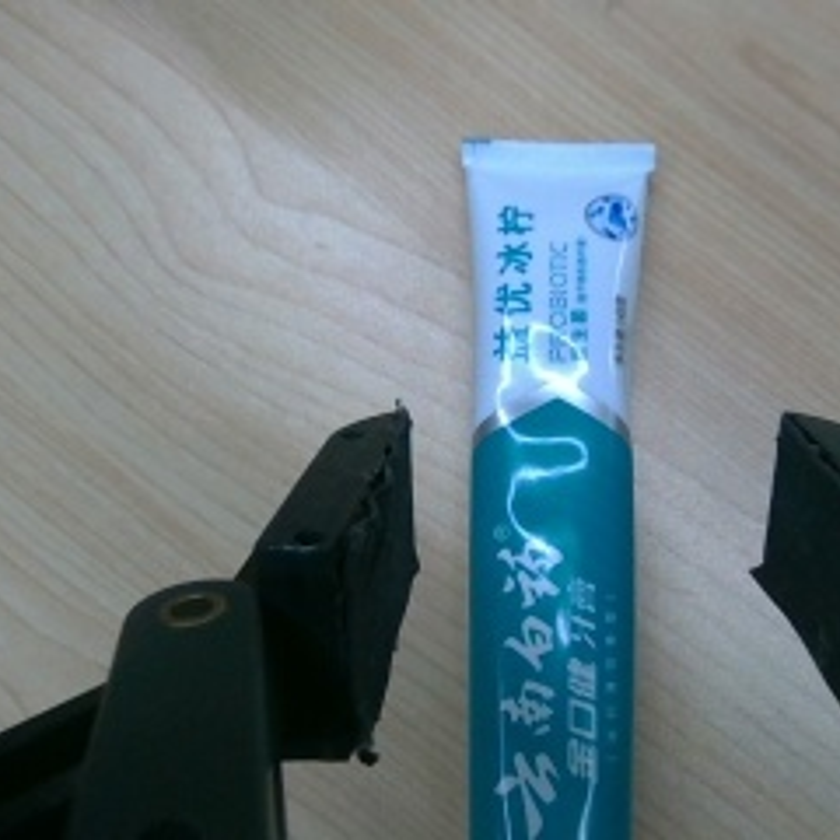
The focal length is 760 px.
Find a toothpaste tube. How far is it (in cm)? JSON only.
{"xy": [558, 194], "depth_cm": 17.3}
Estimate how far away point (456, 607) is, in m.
0.170
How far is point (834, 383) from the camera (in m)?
0.179
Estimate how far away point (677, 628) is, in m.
0.168
